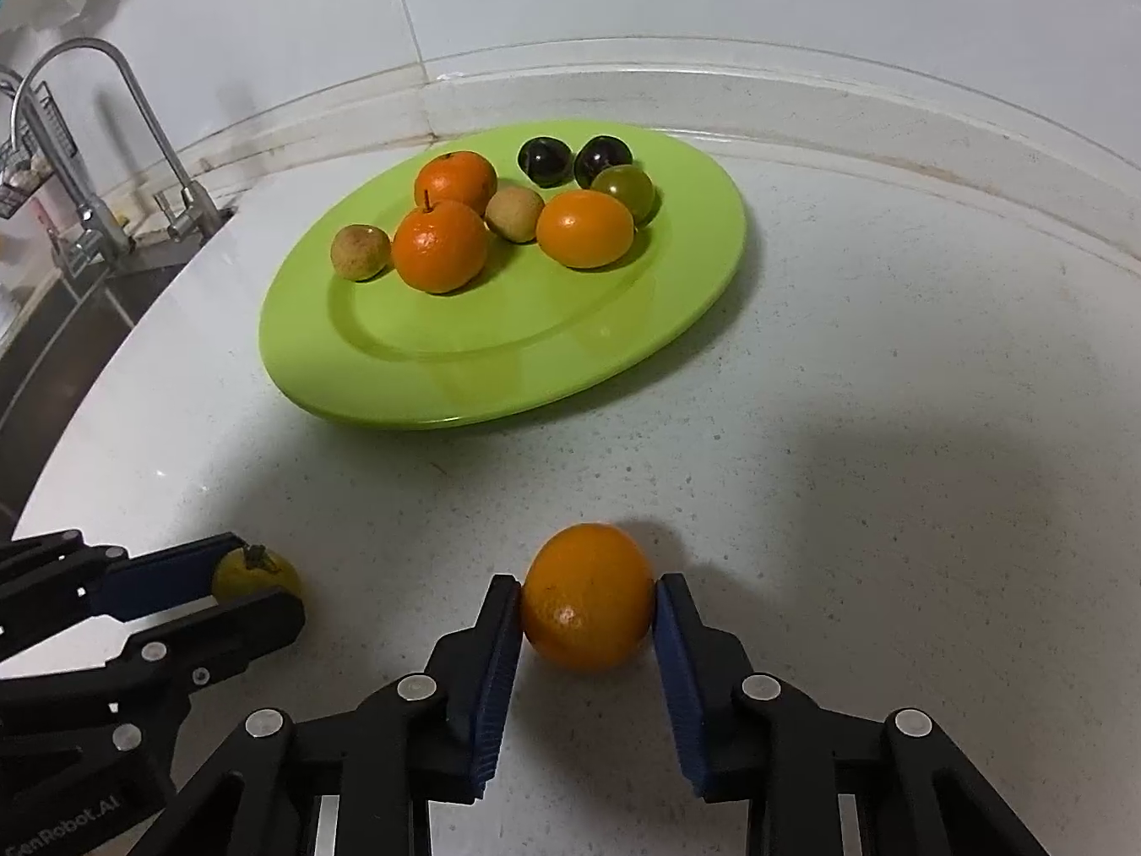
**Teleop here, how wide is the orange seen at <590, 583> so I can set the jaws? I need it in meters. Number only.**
0.029

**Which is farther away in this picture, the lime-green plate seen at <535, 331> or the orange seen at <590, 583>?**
lime-green plate

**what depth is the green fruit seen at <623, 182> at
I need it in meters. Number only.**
0.199

